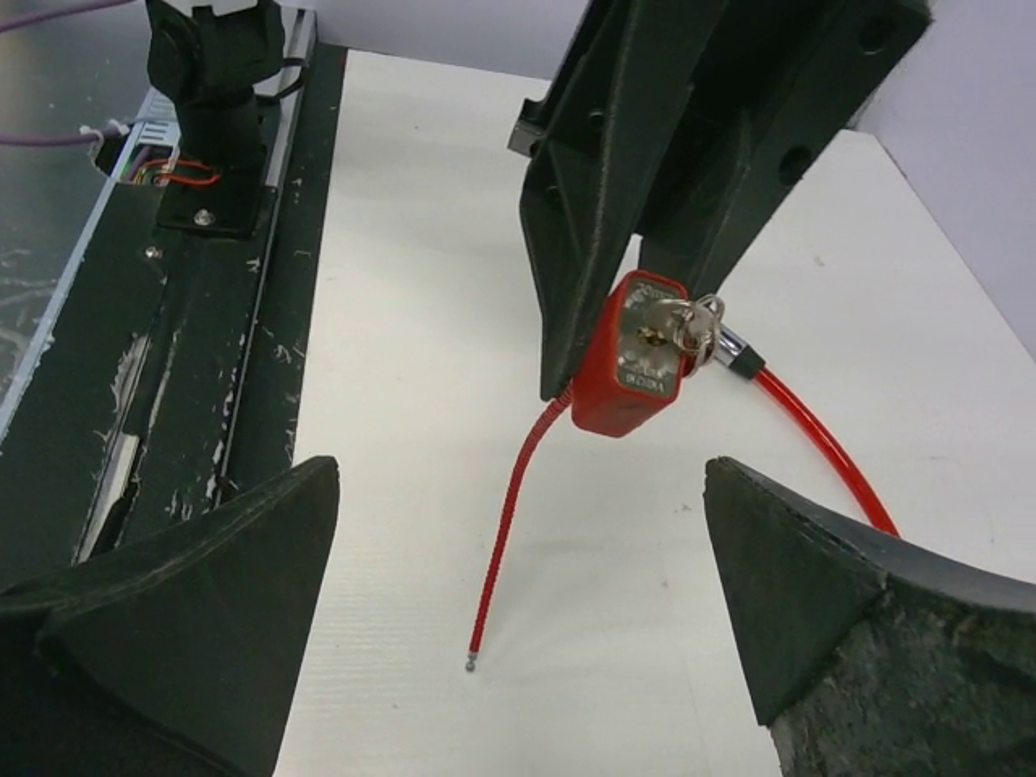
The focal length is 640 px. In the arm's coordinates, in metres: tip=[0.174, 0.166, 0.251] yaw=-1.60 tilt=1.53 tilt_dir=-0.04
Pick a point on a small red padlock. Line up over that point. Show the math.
Small red padlock: at (632, 373)
Going straight down, the gripper lands at: (426, 702)
Offset right in the picture ≈ 0.021 m
Offset up in the picture ≈ 0.015 m
Picture right, in the arm's axes = (cos(yaw), sin(yaw)) = (cos(-1.60), sin(-1.60)) = (-0.029, -1.000)
Picture up, in the arm's axes = (-sin(yaw), cos(yaw)) = (1.000, -0.029)
Move = offset right × picture right + offset up × picture up = 0.021 × (-0.029, -1.000) + 0.015 × (1.000, -0.029) = (0.014, -0.021) m
Goal = tip + move = (0.174, 0.166) + (0.014, -0.021) = (0.188, 0.145) m
Distance to move = √(0.014² + (-0.021)²) = 0.025 m
Lined up before the move (within 0.02 m)? 0.025 ≥ 0.02, so no
